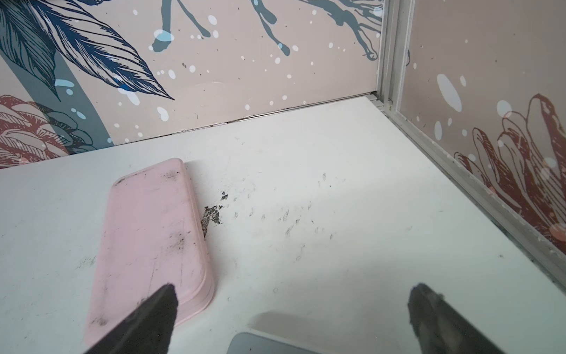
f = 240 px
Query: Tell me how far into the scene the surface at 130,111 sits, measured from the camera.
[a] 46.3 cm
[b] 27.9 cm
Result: a
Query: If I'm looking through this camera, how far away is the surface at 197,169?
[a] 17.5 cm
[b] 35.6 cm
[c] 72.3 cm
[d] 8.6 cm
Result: b
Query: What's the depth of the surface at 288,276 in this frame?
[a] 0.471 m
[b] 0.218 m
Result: b
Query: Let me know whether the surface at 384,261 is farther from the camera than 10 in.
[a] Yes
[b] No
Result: b
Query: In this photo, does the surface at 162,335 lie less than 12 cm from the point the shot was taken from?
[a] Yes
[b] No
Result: a
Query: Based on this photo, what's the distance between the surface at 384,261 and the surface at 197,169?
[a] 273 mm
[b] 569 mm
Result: a
